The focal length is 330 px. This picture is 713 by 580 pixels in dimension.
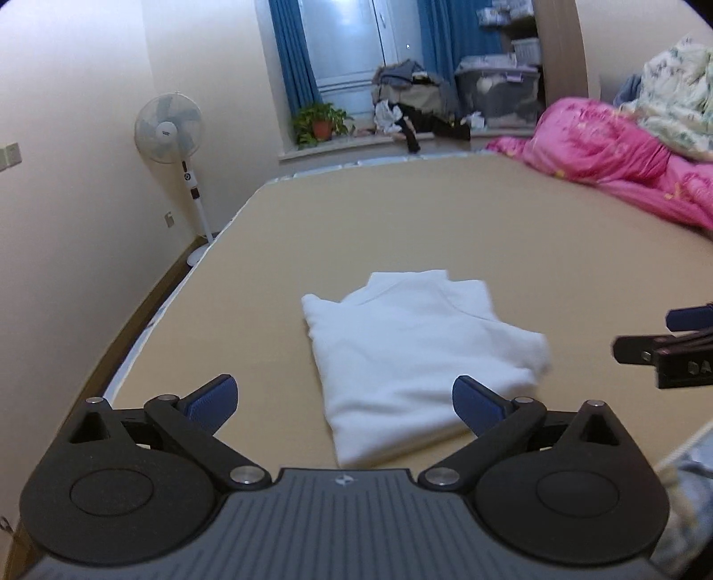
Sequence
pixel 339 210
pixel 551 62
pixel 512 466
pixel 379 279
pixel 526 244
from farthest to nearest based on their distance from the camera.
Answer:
1. pixel 551 62
2. pixel 339 210
3. pixel 526 244
4. pixel 379 279
5. pixel 512 466

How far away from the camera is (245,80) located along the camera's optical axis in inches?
67.35

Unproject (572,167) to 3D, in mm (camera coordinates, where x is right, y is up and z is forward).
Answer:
(834, 494, 966)

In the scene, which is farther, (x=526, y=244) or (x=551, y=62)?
(x=551, y=62)

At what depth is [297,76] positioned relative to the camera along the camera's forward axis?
217.7 cm

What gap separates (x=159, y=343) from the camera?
52.7 cm

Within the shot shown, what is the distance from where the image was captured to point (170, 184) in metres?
1.886

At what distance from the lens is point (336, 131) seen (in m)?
2.266

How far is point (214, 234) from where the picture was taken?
7.225 feet

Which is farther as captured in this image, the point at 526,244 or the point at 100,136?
the point at 100,136

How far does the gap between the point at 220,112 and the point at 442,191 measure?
1639 millimetres

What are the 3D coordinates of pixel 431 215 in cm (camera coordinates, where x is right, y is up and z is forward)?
(21.4, 22.2, 83.8)

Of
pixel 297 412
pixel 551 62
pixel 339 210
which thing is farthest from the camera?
pixel 551 62

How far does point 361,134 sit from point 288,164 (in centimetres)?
57.5

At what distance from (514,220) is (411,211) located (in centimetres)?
28.3

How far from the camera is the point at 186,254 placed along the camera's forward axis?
6.876 feet

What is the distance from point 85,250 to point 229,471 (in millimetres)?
1729

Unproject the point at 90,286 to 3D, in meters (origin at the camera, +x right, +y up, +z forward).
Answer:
(-1.263, 0.064, 1.246)

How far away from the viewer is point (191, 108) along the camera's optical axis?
4.980ft

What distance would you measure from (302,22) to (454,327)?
288.4 centimetres

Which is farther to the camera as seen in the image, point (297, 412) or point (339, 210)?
point (339, 210)

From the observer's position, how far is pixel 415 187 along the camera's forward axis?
1.083 meters

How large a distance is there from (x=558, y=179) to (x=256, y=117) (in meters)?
1.779
